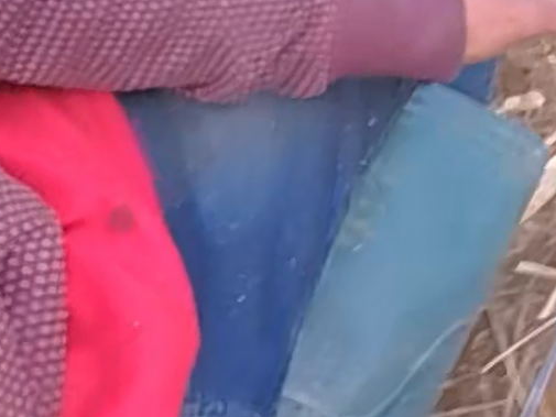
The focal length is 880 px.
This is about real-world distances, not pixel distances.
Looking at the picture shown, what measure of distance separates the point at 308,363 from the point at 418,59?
0.658ft

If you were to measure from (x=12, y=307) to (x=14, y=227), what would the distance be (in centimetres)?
3.4

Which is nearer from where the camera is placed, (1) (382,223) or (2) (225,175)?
(2) (225,175)

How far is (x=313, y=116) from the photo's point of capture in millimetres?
456

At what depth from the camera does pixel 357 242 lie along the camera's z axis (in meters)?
0.528

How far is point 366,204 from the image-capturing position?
1.738 ft

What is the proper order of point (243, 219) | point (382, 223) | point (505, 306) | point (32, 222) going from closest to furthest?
1. point (32, 222)
2. point (243, 219)
3. point (382, 223)
4. point (505, 306)

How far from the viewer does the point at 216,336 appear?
0.411 metres

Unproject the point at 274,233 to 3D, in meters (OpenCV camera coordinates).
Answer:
(-0.001, 0.012, 0.436)

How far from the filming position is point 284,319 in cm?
42.8

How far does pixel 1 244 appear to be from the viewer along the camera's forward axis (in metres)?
0.325

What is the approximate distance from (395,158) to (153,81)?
184mm

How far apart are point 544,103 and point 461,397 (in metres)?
0.214

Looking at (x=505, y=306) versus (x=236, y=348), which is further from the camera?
(x=505, y=306)

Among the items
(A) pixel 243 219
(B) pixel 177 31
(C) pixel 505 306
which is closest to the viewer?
(B) pixel 177 31

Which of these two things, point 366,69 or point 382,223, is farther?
point 382,223

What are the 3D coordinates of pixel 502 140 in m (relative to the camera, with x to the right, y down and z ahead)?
(0.143, -0.043, 0.552)

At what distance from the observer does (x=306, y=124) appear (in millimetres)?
454

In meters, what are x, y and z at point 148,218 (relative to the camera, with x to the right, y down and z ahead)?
(-0.054, 0.004, 0.377)

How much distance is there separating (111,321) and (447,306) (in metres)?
0.255

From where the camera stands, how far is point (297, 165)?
0.449 m

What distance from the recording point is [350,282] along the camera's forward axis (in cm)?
52.7

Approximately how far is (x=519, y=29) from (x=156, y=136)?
0.182 metres
